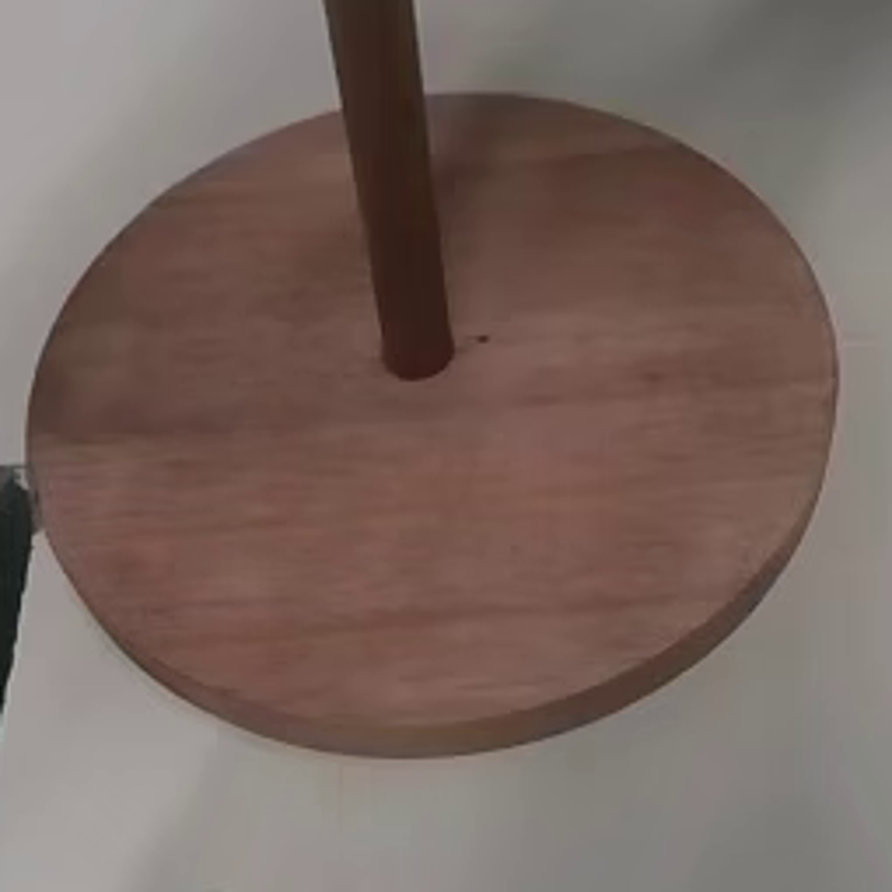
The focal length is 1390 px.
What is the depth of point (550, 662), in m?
0.199
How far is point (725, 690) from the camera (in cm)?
20.4
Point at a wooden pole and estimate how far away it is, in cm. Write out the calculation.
Pixel: (372, 64)
Opposite edges: (335, 63), (418, 51)
Apparent span = sqrt((418 - 335)^2 + (63 - 51)^2) = 84 px
Physical span: about 1.1 cm
Depth = focal length * physical span / apparent span = 1390 * 1.1 / 84 = 18.2 cm
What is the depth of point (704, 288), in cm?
23.9
